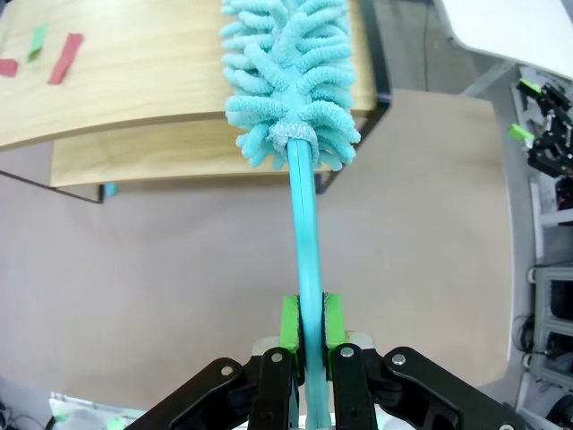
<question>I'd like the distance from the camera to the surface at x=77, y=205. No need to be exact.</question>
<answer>Maybe 53cm.</answer>
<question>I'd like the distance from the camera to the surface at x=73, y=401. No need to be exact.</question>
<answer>Maybe 61cm.</answer>
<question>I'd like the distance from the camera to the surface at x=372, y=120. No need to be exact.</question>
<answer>Maybe 22cm.</answer>
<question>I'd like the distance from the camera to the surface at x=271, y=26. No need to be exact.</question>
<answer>Maybe 14cm.</answer>
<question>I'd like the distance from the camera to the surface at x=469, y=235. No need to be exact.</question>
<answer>Maybe 56cm.</answer>
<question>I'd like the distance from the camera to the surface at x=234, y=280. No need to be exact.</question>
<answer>Maybe 53cm.</answer>
